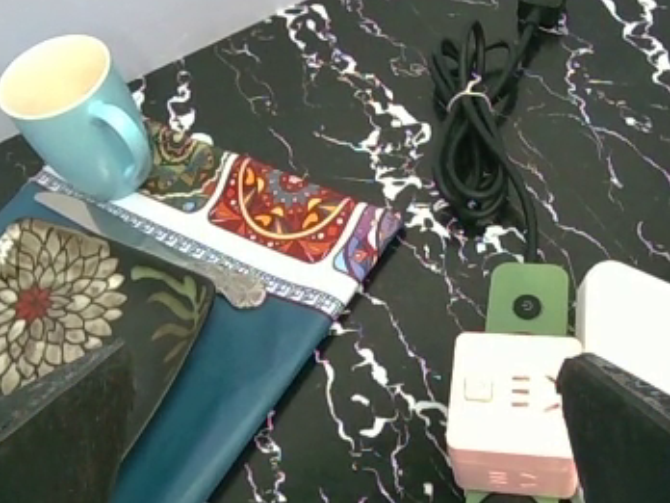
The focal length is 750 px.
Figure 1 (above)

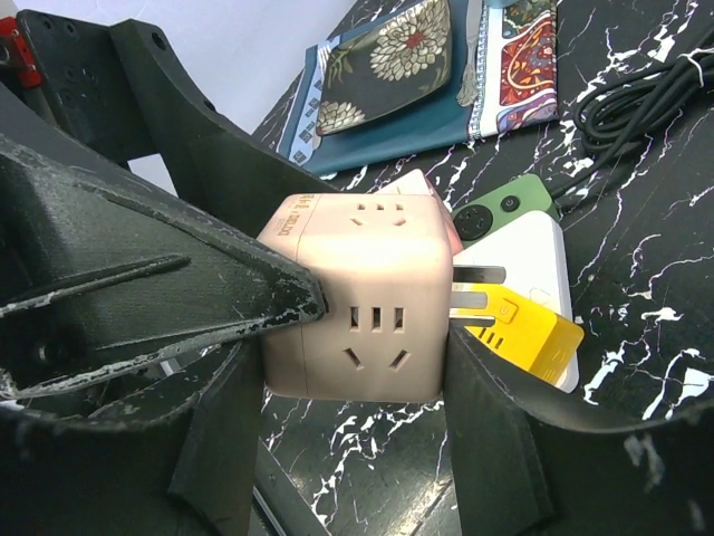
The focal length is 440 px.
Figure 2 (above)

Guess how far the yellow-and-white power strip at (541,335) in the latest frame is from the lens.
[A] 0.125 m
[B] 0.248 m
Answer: B
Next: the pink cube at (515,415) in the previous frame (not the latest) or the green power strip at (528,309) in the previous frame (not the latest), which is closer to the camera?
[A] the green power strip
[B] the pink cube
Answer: B
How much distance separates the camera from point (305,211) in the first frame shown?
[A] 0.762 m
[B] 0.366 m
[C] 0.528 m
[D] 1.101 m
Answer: C
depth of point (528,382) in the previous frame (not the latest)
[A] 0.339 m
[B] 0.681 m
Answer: A
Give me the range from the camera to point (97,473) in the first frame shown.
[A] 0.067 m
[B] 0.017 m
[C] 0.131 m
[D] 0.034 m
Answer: C
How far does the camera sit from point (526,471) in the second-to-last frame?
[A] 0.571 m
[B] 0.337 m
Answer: B
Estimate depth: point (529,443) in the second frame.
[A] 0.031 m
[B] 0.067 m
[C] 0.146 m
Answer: B
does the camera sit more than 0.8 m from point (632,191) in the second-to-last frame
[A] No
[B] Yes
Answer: A
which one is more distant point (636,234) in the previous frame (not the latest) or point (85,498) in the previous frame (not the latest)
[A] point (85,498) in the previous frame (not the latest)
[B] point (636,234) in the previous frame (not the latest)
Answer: B
